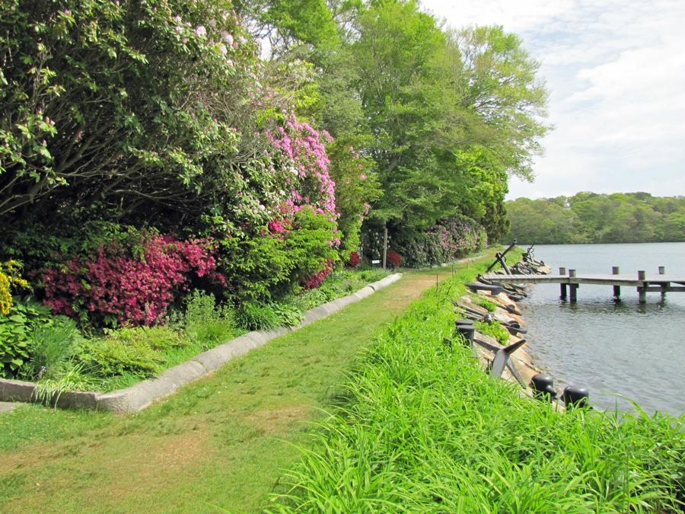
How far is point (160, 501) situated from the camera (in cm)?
315

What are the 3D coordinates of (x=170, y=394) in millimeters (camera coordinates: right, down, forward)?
(-1852, 1486, 5293)

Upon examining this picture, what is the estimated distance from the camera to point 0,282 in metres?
5.09

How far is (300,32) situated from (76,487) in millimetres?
21463

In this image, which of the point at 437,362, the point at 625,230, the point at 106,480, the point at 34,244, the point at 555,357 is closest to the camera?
the point at 106,480

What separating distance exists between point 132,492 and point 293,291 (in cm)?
655

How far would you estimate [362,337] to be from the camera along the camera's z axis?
25.7 ft

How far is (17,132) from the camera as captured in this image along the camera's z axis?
5.19m

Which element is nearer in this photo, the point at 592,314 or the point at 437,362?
the point at 437,362

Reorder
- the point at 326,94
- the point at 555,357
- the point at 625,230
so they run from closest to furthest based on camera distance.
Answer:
the point at 555,357, the point at 326,94, the point at 625,230

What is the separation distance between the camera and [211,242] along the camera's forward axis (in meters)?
8.10

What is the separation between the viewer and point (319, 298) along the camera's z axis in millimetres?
11312

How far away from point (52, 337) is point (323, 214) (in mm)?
6355

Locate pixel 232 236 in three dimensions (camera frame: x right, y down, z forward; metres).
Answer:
(-1.89, -0.35, 8.41)

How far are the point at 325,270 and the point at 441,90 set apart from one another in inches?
556

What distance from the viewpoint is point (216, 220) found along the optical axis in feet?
26.4

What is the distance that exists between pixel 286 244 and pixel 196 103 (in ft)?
9.83

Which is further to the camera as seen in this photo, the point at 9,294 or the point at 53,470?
the point at 9,294

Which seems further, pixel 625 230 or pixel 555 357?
pixel 625 230

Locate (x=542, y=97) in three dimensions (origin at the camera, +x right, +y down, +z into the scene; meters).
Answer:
(9.16, -7.29, 22.50)

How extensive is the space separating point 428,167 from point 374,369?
18.4 metres

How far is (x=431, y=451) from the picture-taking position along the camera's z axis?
3070mm

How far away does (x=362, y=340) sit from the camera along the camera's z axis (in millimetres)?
7602
